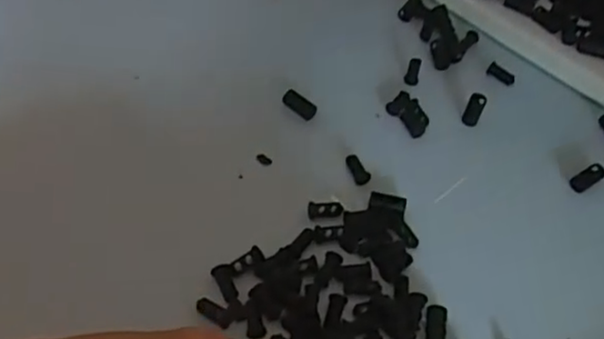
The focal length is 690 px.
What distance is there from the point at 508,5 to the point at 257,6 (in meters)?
0.154

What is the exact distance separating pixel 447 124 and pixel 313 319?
139mm

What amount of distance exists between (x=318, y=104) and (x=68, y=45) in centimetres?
18.9

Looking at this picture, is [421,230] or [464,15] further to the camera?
[464,15]

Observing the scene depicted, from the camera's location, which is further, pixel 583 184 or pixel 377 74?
pixel 377 74

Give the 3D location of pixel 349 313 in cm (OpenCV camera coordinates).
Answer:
(2.1, 6.2, 29.6)

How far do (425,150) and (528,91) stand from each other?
0.253 ft

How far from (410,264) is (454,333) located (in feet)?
0.121

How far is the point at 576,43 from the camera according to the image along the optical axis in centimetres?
39.6

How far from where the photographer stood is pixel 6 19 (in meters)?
0.448

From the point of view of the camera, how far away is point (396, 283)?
1.008 ft

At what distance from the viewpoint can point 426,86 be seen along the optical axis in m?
0.382

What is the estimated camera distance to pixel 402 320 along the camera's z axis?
0.295 meters

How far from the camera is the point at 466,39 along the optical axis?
1.337 feet

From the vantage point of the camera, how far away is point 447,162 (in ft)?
1.169

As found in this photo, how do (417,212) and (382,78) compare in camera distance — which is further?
(382,78)

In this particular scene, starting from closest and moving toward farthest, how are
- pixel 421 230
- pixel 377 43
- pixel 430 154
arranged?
pixel 421 230 < pixel 430 154 < pixel 377 43

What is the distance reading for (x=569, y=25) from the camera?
401 millimetres

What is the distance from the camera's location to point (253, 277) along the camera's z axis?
0.305 m

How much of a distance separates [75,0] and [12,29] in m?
0.057

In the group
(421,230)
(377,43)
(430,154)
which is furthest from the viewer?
(377,43)

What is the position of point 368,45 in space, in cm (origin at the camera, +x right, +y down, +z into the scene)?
(3.9, -7.2, 39.8)

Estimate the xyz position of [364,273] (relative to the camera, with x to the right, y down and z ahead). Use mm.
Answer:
(28, 47, 309)
